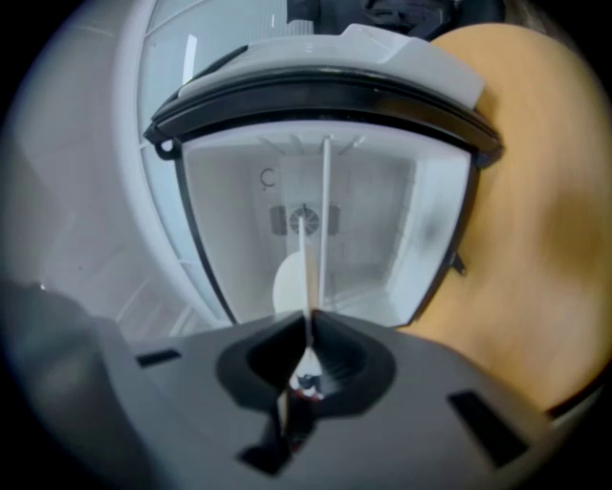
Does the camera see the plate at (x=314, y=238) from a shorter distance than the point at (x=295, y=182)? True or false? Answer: False
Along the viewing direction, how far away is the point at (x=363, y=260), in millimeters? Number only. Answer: 430
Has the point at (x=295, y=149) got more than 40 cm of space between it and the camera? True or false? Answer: False
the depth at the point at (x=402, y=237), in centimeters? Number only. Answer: 30.8
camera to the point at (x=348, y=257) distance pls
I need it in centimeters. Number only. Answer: 42.9
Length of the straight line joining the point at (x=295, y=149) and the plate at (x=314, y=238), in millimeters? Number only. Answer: 234
